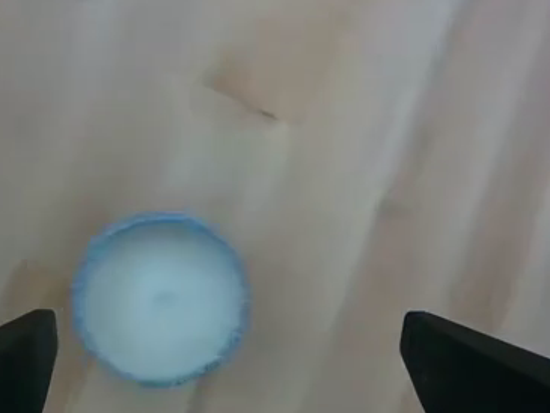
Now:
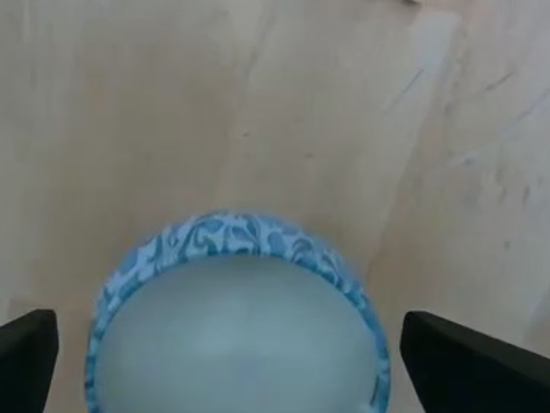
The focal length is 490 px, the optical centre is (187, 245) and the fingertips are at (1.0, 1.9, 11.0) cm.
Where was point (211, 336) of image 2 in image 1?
[152, 274]
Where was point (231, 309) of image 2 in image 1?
[163, 257]
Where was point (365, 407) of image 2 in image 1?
[233, 319]
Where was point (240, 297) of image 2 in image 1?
[169, 250]
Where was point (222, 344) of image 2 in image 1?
[157, 277]
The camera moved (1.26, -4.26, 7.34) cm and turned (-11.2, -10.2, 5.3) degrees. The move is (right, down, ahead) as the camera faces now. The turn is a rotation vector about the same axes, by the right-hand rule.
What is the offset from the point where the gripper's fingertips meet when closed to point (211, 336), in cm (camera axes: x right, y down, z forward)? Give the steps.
Same point in image 1: (152, 274)
Lens distortion: small
Without the rotation = (152, 274) rotated by (11.2, 10.2, -5.3) degrees = (238, 177)
Parallax in y = 177 − 336 = -159 px
Pixels from centre = 177 − 245 = -68 px
Depth = (focal length × move down − pixels from centre × move ahead) / parallax = (490 × (-4.26) − (-68) × 7.34) / (-159) = (-2087.4 − (-499.12)) / (-159) = -1588.28 / (-159) = 10.0 cm
Right of the camera = (x − centre x) × depth / focal length = (211 − 187) × 10.0 / 490 = 0.5 cm
Down from the camera = (y − centre y) × depth / focal length = (336 − 245) × 10.0 / 490 = 1.9 cm
From the fingertips = (right, down, depth) − fingertips = (0.5, 1.9, 10.0) − (1.0, 1.9, 11.0) = (-0.5, 0.0, -1.0) cm
Between the fingers? yes
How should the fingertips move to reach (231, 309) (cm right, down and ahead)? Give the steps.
Same point in image 1: (163, 257)
Lens distortion: small
Without the rotation = (163, 257) rotated by (11.2, 10.2, -5.3) degrees = (248, 158)
Parallax in y = 158 − 309 = -151 px
Pixels from centre = 158 − 245 = -87 px
Depth = (focal length × move down − pixels from centre × move ahead) / parallax = (490 × (-4.26) − (-87) × 7.34) / (-151) = (-2087.4 − (-638.58)) / (-151) = -1448.82 / (-151) = 9.6 cm
Right of the camera = (x − centre x) × depth / focal length = (231 − 187) × 9.6 / 490 = 0.9 cm
Down from the camera = (y − centre y) × depth / focal length = (309 − 245) × 9.6 / 490 = 1.3 cm
From the fingertips = (right, down, depth) − fingertips = (0.9, 1.3, 9.6) − (1.0, 1.9, 11.0) = (-0.1, -0.6, -1.4) cm
Between the fingers? maybe
